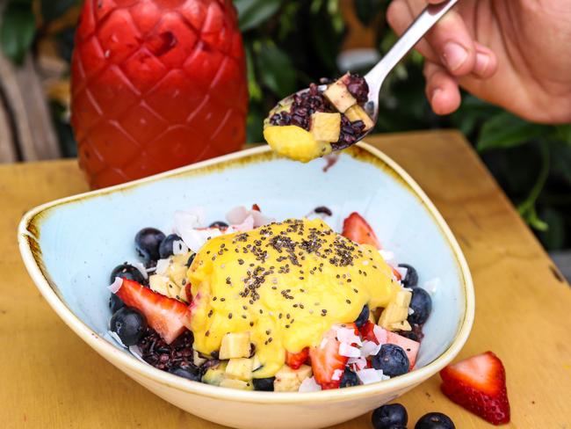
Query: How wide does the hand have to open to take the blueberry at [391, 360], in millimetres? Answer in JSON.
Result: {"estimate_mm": 15}
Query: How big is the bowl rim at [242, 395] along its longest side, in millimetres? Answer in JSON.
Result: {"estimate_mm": 173}
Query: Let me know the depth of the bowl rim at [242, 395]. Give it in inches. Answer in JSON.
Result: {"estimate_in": 15.7}
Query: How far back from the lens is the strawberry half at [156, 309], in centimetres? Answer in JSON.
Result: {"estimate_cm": 46.4}
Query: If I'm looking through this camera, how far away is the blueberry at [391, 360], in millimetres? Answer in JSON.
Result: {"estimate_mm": 450}
